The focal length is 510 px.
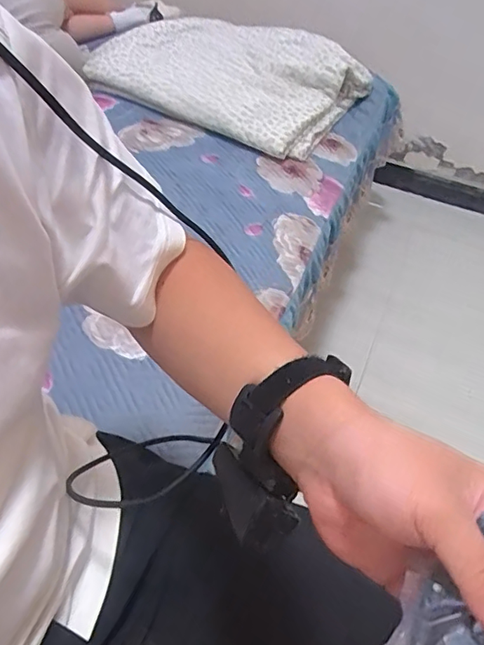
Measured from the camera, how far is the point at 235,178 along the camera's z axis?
98.7cm

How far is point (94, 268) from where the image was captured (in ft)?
1.007

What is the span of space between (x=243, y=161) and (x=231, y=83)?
0.199 m

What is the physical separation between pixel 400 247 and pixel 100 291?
150.4 cm

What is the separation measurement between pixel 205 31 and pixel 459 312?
3.552 ft

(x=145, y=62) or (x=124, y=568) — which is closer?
(x=124, y=568)

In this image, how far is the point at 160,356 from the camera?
0.384 meters

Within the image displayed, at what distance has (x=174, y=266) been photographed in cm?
38.2

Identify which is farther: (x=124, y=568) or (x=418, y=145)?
(x=418, y=145)

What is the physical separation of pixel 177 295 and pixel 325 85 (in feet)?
3.024

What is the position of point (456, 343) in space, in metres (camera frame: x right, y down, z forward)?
(0.668, 0.064, 1.599)

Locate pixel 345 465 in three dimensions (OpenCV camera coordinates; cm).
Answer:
(5.0, 6.9, 24.9)

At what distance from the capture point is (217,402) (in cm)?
33.4

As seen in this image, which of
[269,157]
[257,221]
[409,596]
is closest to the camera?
[409,596]

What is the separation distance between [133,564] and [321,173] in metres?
0.819

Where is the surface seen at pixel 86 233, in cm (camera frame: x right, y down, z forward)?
(-9.2, -5.3, 30.3)

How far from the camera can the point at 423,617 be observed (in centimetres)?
21.4

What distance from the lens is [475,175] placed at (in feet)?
5.499

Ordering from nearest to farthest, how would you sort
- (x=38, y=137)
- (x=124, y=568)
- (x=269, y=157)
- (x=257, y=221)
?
(x=38, y=137), (x=124, y=568), (x=257, y=221), (x=269, y=157)

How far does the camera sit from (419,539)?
220 millimetres

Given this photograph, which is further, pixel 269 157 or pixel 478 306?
pixel 478 306

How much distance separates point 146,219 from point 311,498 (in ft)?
0.670

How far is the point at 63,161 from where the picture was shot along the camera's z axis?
0.940 feet
